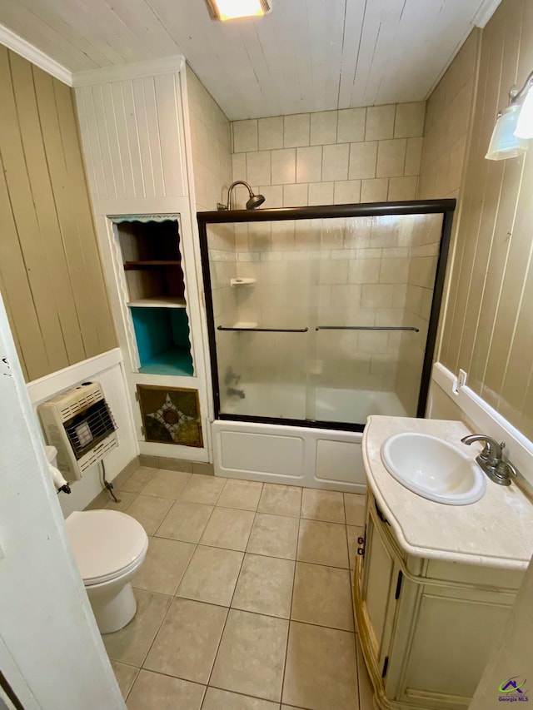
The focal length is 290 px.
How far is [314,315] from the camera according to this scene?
2.25 meters

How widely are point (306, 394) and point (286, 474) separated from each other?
0.62m

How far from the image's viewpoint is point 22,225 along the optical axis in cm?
140

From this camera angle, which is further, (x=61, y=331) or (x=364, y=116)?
(x=364, y=116)

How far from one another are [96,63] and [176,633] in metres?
2.80

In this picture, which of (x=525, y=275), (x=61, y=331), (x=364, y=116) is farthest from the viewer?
(x=364, y=116)

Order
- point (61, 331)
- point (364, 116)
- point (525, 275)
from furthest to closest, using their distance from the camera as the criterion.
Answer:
1. point (364, 116)
2. point (61, 331)
3. point (525, 275)

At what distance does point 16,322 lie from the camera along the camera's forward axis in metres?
1.38

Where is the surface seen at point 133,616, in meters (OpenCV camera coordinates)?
(-0.61, 1.20, 1.33)

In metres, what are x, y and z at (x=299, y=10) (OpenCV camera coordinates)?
(0.14, -1.48, 1.25)

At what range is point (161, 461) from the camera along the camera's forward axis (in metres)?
2.27

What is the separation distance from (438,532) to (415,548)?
0.30ft

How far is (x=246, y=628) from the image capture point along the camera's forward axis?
1275 millimetres

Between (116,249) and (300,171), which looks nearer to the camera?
(116,249)

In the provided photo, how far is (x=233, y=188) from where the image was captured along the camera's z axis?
235cm

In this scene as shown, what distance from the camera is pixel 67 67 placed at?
5.08ft

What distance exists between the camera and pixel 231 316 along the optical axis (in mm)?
2268

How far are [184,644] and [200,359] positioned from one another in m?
1.42

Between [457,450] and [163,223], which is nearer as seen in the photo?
[457,450]

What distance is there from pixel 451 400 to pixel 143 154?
85.6 inches

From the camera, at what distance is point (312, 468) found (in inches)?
80.5

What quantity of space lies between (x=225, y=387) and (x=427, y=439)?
55.9 inches

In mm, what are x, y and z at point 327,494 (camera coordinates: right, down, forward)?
(426, 969, 2021)
